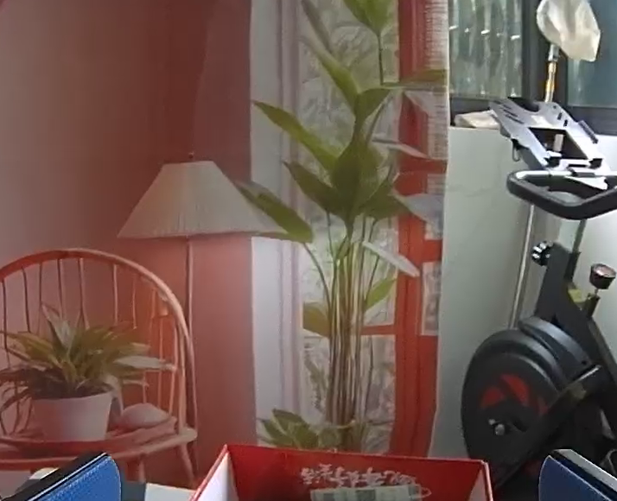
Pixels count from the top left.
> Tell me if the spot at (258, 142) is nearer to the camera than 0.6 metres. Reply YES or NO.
NO
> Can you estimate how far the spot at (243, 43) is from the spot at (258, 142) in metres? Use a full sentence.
A string stretched from the spot at (258, 142) to the spot at (243, 43) would measure 0.17 metres.
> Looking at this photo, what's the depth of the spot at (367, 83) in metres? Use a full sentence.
The distance from the camera to the spot at (367, 83) is 1.13 metres.
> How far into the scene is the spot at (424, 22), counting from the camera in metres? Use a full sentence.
As far as I can tell, the spot at (424, 22) is 1.15 metres from the camera.
